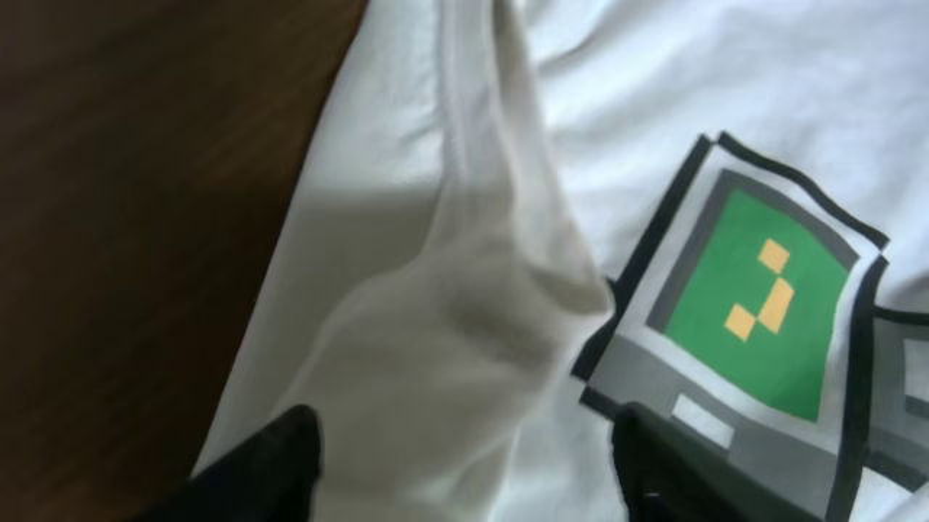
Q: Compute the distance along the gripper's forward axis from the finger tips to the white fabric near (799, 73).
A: 12.0 centimetres.
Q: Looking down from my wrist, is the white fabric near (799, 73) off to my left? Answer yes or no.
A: No.
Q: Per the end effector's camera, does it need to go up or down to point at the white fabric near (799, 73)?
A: Up.
